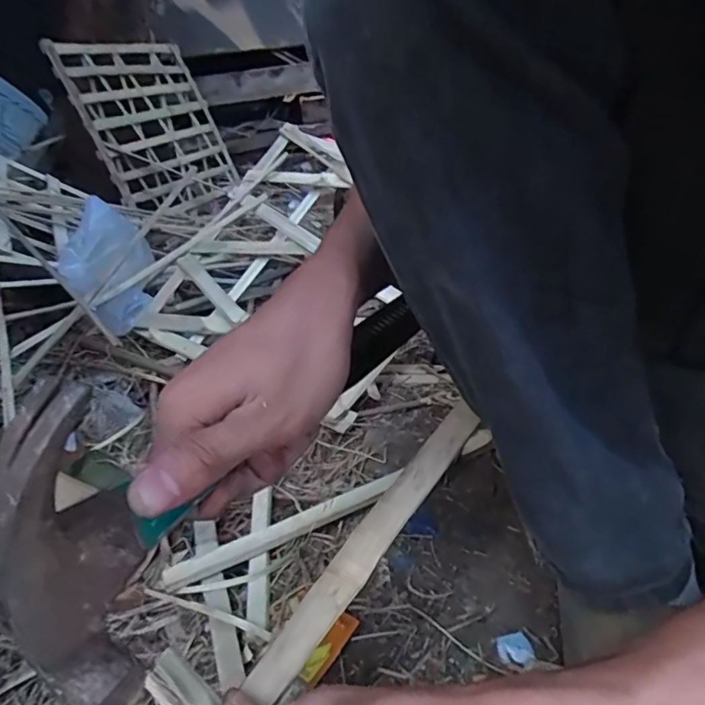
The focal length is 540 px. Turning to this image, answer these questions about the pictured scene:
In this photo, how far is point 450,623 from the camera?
410 millimetres

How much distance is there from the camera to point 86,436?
2.289 ft

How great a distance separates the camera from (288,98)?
2.101 metres

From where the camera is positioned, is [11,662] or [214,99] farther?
[214,99]

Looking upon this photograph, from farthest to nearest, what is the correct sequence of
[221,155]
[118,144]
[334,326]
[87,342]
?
[221,155]
[118,144]
[87,342]
[334,326]

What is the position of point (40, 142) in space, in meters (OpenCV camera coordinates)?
(-0.889, -0.598, 1.525)

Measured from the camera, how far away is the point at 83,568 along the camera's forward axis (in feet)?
0.607

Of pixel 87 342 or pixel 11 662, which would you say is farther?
pixel 87 342

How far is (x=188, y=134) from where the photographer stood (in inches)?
59.07

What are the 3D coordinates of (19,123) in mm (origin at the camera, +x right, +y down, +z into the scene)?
(-919, -631, 1478)

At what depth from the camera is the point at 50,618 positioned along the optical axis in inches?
6.98

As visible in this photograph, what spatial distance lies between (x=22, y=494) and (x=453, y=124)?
185 mm

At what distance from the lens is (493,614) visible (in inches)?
16.44

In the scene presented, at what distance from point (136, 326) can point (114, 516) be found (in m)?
0.765

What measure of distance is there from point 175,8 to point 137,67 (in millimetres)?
514

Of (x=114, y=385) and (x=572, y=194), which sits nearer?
(x=572, y=194)

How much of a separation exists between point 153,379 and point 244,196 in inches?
14.72

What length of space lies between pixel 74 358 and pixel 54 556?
754mm

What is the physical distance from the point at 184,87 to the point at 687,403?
5.055 ft

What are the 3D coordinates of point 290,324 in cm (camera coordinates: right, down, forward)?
(-2.8, -1.3, 24.3)

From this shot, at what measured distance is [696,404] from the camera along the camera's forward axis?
0.386 meters

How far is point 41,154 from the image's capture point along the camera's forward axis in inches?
58.11

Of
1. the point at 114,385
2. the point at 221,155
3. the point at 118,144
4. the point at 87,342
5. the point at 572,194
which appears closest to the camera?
the point at 572,194
